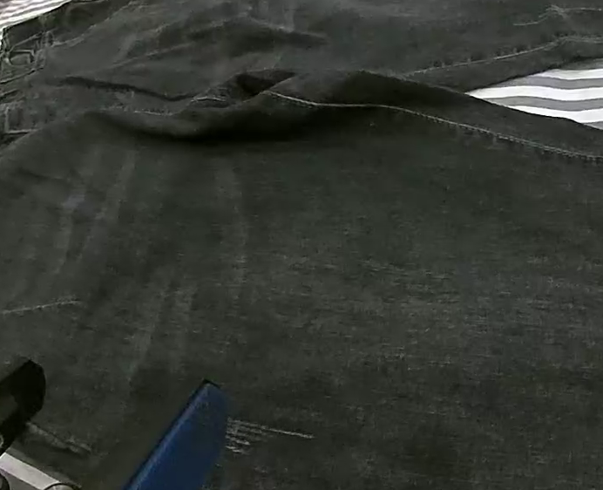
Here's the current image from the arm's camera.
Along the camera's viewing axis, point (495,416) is 181 mm out.
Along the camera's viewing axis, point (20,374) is 157 mm out.
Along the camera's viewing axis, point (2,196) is 316 mm out.
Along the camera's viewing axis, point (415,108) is 272 mm out.
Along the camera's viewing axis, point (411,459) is 181 mm out.
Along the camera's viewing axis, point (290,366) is 215 mm out.
